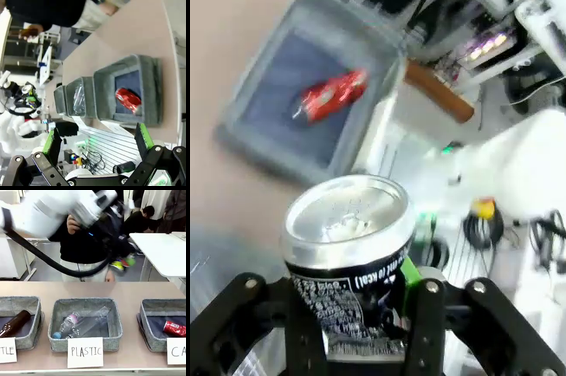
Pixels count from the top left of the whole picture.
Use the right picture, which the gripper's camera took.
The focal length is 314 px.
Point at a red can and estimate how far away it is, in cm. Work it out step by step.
Position in the image: (329, 94)
Edges: (323, 82), (337, 112)
Apparent span = √((337 - 323)² + (112 - 82)²) = 33 px
Actual span ≈ 5.8 cm
Distance = focal length × actual span / apparent span = 314 × 5.8 / 33 = 55.2 cm
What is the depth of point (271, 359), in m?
0.384
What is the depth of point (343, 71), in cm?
60.5
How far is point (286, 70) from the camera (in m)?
0.551
